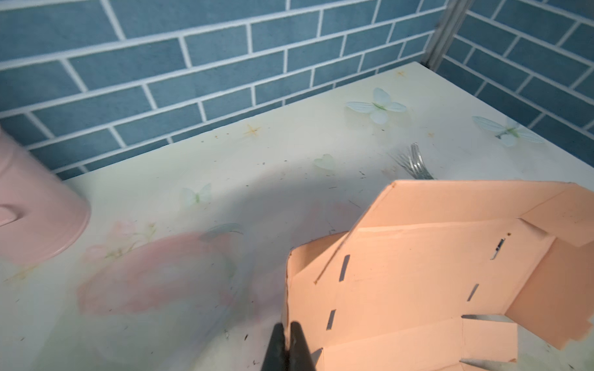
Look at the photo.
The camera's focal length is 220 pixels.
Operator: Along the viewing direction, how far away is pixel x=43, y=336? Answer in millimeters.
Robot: approximately 190 millimeters
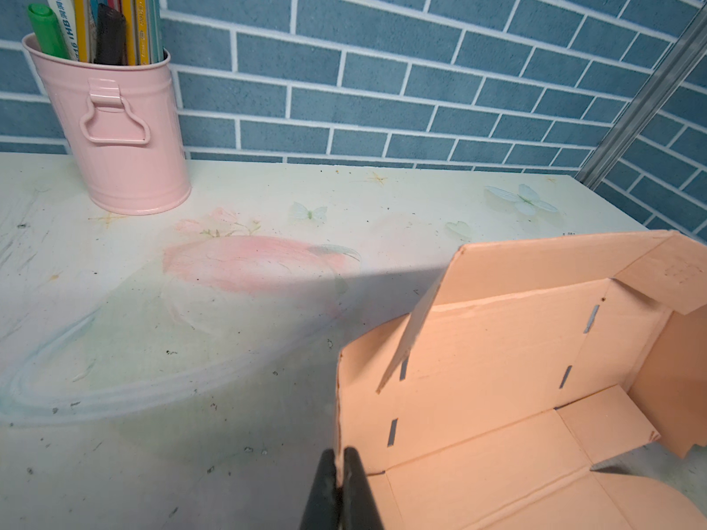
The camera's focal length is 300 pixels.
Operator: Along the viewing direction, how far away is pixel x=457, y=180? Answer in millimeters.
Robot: approximately 519 millimeters
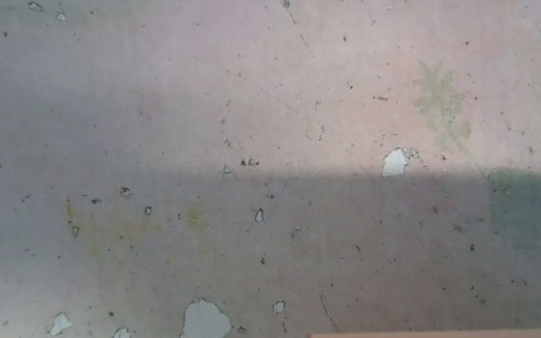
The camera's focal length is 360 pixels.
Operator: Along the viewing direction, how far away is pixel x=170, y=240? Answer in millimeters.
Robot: approximately 142 millimeters
